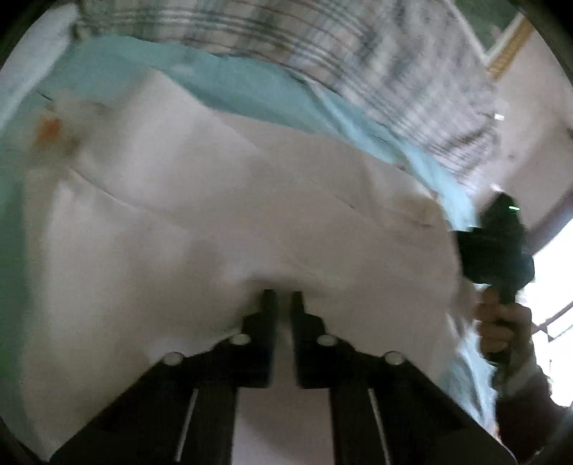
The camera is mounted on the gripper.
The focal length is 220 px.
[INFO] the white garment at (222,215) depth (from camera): 0.133m.
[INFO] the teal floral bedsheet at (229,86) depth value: 0.202m.
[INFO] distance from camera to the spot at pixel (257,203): 0.145m.
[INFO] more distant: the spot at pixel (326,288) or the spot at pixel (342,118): The spot at pixel (342,118).
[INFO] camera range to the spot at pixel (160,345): 0.093m.
